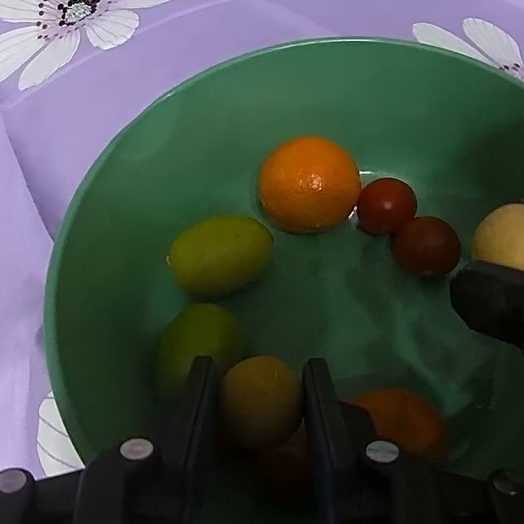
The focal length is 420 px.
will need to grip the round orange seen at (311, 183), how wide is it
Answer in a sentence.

To fit around the round orange seen at (311, 183), the fingers should spread 0.046 metres.

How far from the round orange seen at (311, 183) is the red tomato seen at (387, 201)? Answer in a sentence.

The actual distance between the red tomato seen at (387, 201) and the round orange seen at (311, 183) is close to 0.037 metres.

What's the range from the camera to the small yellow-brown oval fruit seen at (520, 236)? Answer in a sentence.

Seen from the camera, the small yellow-brown oval fruit seen at (520, 236) lies at a depth of 0.085 metres.

